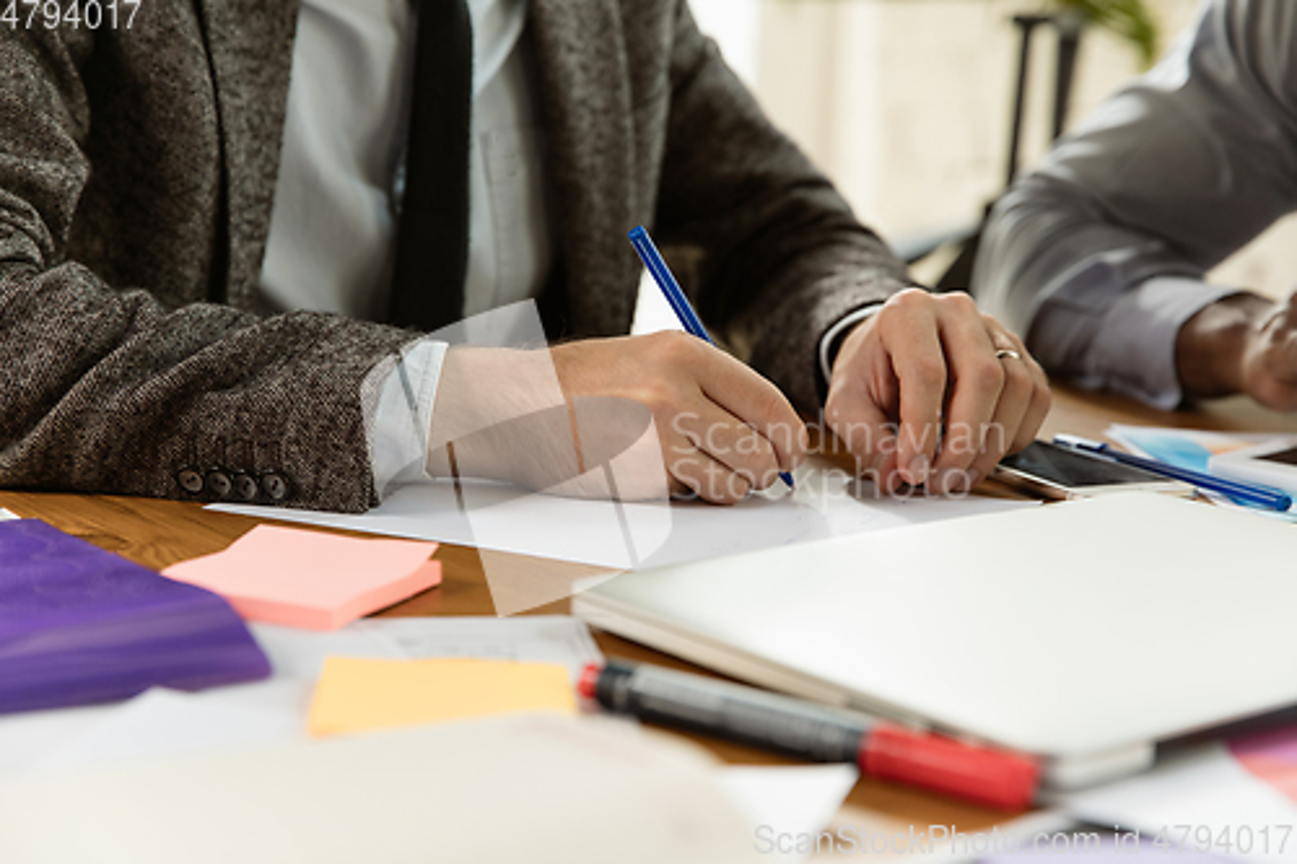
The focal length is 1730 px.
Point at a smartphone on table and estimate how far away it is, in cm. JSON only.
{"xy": [1080, 476], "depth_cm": 74.7}
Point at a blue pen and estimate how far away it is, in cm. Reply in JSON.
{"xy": [675, 297], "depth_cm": 75.1}
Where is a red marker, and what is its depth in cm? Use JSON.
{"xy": [813, 730], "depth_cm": 47.7}
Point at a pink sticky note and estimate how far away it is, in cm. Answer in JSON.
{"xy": [312, 577], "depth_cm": 58.0}
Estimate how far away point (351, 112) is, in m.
0.936
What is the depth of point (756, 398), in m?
0.709
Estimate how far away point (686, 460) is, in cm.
70.0
